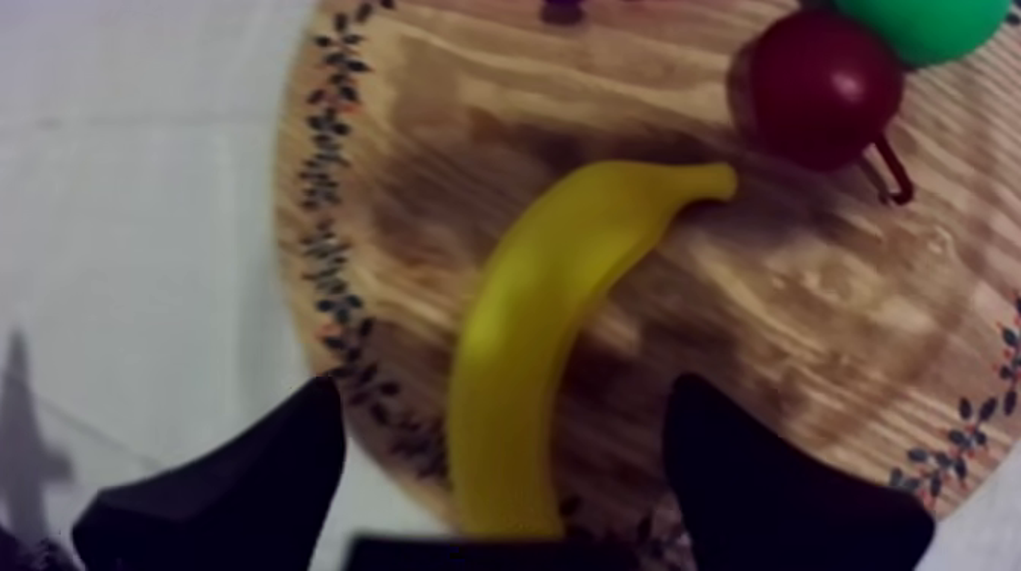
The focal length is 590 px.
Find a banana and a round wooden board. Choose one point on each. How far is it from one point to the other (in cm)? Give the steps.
Banana: at (593, 225), depth ≈ 16.0 cm
Round wooden board: at (827, 298), depth ≈ 17.2 cm
Offset across the image ≈ 8.1 cm
Depth offset = 17.2 - 16.0 = 1.2 cm
Distance = √(offset across the image² + depth offset²) = √(8.1² + 1.2²) = 8.2 cm
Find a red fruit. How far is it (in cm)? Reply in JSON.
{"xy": [824, 72], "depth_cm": 13.4}
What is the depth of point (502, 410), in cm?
16.0
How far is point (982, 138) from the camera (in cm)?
15.4
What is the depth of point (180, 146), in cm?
23.2
